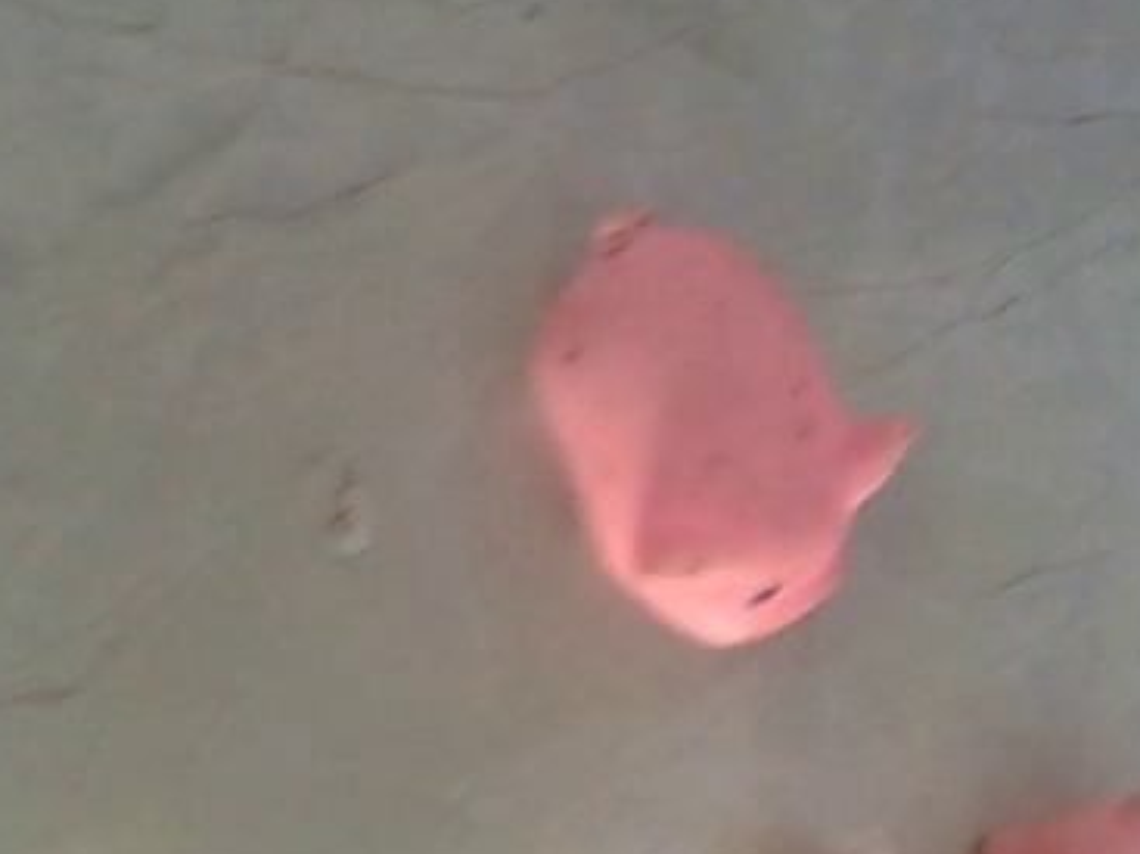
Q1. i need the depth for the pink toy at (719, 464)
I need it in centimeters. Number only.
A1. 12

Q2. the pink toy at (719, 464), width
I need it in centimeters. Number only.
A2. 4

